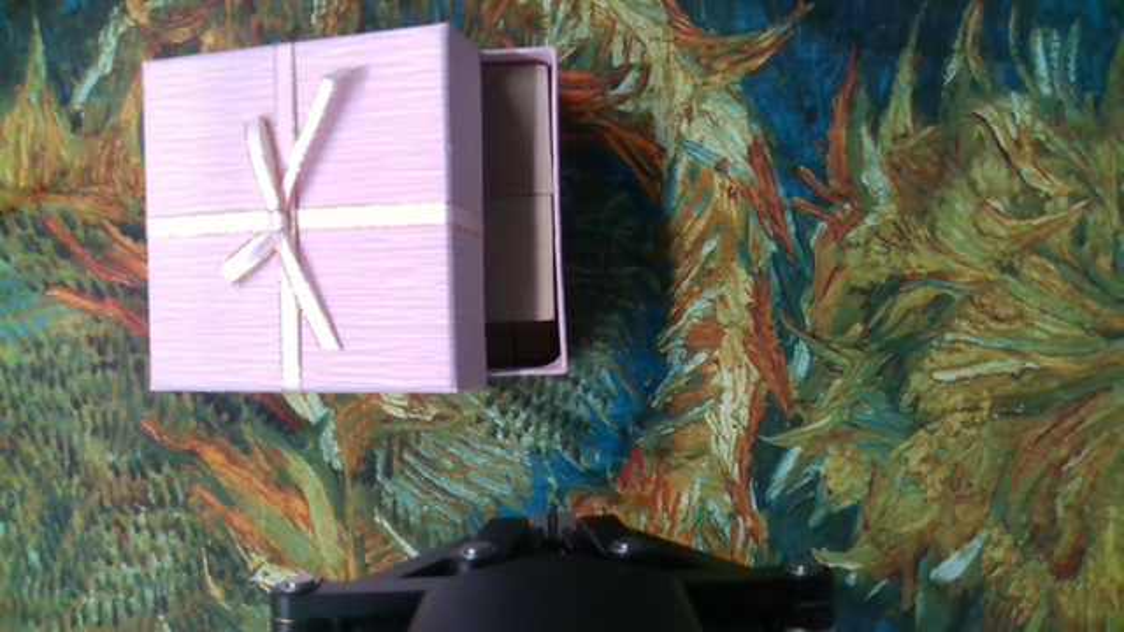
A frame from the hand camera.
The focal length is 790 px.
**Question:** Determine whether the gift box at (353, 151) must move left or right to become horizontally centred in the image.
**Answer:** Right

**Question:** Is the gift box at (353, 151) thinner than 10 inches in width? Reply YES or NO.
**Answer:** YES

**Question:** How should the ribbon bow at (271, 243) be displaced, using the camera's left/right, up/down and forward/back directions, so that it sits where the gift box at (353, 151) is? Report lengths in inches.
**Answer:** 1.5 inches right, 1.5 inches up and 0.4 inches back

